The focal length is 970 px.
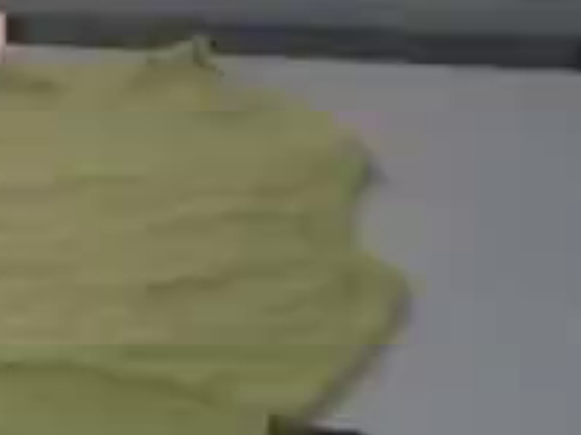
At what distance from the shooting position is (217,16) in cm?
125.5

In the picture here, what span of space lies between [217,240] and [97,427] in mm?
150

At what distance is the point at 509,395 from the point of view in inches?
13.91

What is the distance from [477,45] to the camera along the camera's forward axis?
1.591 metres

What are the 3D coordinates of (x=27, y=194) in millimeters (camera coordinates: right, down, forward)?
(-131, -12, 469)

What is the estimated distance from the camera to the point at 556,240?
0.474 m

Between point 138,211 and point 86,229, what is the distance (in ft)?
0.104

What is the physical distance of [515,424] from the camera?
0.337 meters

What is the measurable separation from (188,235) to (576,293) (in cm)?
16.2

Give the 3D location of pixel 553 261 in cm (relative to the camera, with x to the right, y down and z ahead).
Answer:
(10.9, 1.9, 45.4)

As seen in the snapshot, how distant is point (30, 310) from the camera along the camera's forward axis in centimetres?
36.5

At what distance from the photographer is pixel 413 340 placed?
0.380 meters

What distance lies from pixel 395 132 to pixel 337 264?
195 mm

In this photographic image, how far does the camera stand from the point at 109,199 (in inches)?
18.49

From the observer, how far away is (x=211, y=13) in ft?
4.115

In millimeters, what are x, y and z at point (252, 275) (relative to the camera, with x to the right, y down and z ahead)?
(-17, 24, 410)

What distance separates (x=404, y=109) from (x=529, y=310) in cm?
25.9

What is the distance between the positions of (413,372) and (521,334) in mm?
55
